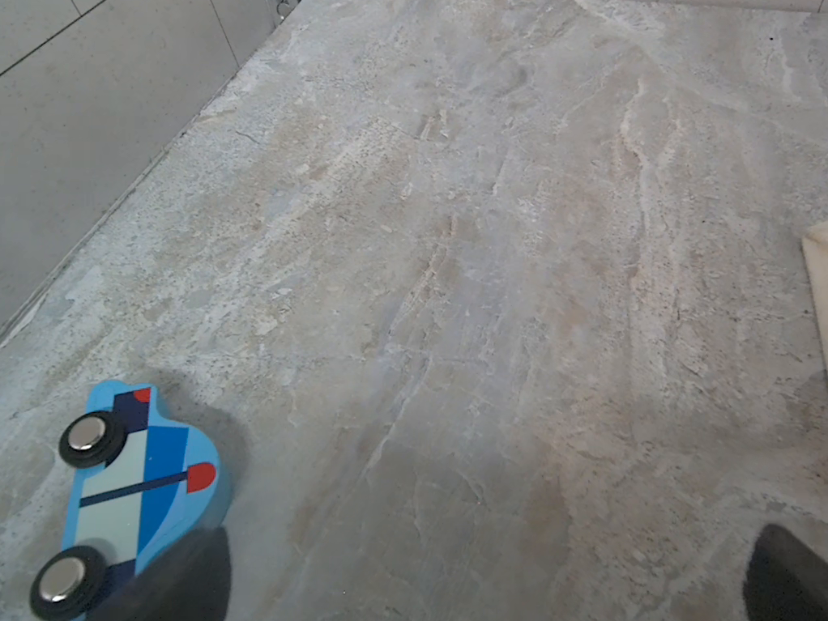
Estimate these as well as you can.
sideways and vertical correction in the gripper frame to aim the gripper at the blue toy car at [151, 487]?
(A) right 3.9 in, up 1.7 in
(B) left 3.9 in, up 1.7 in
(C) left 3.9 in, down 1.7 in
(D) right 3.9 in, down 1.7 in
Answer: (C)
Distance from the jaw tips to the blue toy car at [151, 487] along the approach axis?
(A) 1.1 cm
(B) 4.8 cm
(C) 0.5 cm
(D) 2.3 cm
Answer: (B)
